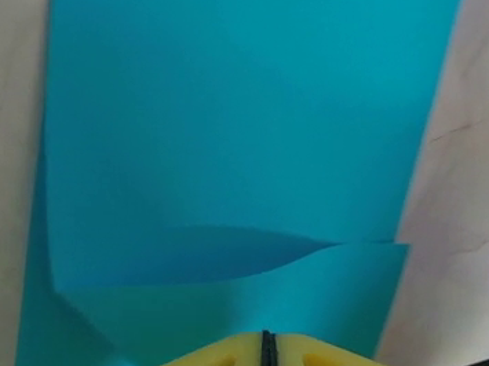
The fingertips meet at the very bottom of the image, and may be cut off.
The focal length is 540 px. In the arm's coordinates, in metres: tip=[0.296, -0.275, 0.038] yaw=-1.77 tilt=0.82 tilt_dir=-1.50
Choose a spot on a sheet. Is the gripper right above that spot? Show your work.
Sheet: pixel (259, 73)
Where the gripper would land: (202, 322)
Gap right in the picture ≈ 0.016 m
Gap up in the picture ≈ 0.047 m
Picture right, in the arm's axes = (cos(yaw), sin(yaw)) = (cos(-1.77), sin(-1.77)) = (-0.198, -0.980)
Picture up, in the arm's axes = (-sin(yaw), cos(yaw)) = (0.980, -0.198)
Move = gap right × picture right + gap up × picture up = 0.016 × (-0.198, -0.980) + 0.047 × (0.980, -0.198) = (0.043, -0.025) m
Goal = tip + move = (0.296, -0.275) + (0.043, -0.025) = (0.339, -0.300) m
Length of the move = √(0.043² + (-0.025)²) = 0.050 m
Lined up (within 0.02 m)? 0.050 ≥ 0.02, so no
